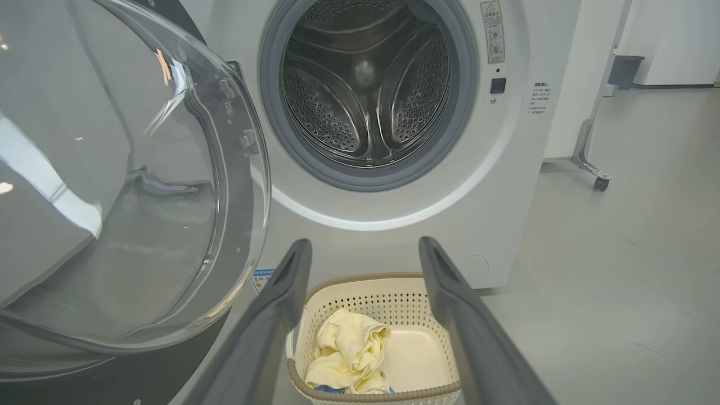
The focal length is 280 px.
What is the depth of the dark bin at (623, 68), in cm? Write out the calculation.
True size ≈ 28.4 cm
Edges: (617, 85), (630, 55)
Size in pixels = √((630 − 617)² + (85 − 55)²) = 33 px
Depth = focal length × true size ÷ size in pixels = 280 × 28.4 ÷ 33 = 241.0 cm
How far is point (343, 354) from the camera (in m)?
0.462
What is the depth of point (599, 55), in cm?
93.3
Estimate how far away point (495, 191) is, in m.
0.505
